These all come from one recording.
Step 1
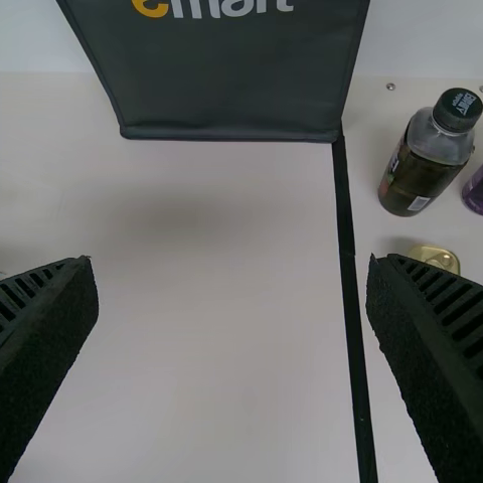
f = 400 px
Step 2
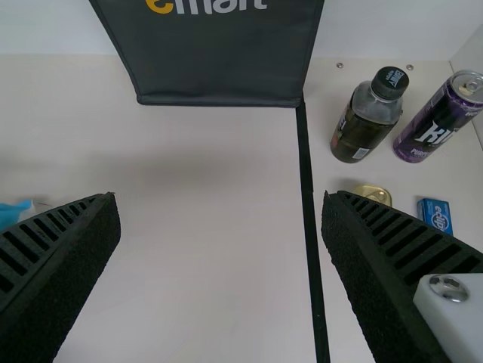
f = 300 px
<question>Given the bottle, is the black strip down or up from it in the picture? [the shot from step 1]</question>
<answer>down</answer>
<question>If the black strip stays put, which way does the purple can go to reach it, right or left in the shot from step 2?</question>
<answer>left</answer>
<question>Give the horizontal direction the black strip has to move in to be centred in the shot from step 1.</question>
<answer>left</answer>
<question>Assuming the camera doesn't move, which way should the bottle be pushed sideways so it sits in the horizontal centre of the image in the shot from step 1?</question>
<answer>left</answer>
